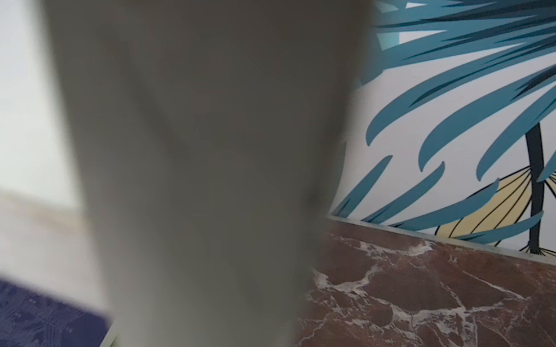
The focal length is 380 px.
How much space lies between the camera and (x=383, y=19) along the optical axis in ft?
1.38

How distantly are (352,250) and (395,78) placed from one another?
196 millimetres

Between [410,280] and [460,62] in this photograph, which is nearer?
[460,62]

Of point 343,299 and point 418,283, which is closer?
point 343,299

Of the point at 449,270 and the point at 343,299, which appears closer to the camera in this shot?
the point at 343,299

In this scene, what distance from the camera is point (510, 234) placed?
554mm

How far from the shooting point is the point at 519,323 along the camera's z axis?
459 mm

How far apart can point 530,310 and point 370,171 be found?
0.21m

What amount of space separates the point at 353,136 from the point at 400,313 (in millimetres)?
194

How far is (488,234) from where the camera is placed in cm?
55.8

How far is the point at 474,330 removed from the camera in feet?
1.45

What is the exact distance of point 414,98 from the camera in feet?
1.52

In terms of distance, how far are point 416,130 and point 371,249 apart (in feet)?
0.47

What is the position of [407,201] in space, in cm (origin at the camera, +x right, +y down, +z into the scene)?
(16.2, 3.4, 54.3)

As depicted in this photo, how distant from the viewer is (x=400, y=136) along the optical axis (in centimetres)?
49.1

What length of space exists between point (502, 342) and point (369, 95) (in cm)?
27.2

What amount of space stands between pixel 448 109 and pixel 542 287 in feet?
0.71

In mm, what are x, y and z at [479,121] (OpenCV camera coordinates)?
(213, -53, 473)

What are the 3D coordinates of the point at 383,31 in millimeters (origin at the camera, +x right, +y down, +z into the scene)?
(103, -137, 425)

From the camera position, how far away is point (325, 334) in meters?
0.41

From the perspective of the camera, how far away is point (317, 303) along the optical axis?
43.5 cm
